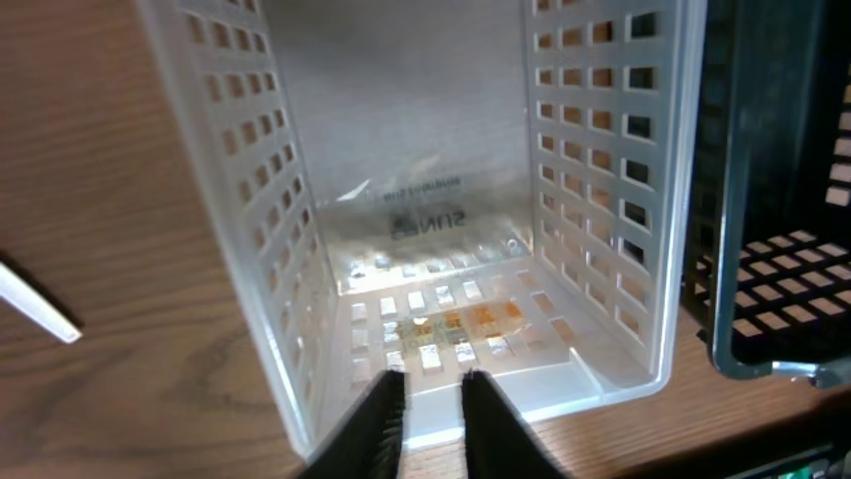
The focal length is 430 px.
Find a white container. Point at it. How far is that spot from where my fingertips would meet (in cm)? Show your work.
Where the fingertips would meet: pixel (425, 392), depth ≈ 9.5 cm
White container: pixel (439, 141), depth ≈ 19.3 cm
Ahead = object depth - fingertip depth = 19.3 - 9.5 = 9.8 cm
Right of the fingertips ≈ 0.5 cm
Down from the fingertips ≈ -7.7 cm
Distance = √(ahead² + right² + down²) = √(9.8² + 0.5² + (-7.7)²) = 12.5 cm
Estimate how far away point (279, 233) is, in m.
0.139
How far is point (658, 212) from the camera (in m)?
0.118
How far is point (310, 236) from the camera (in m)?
0.177
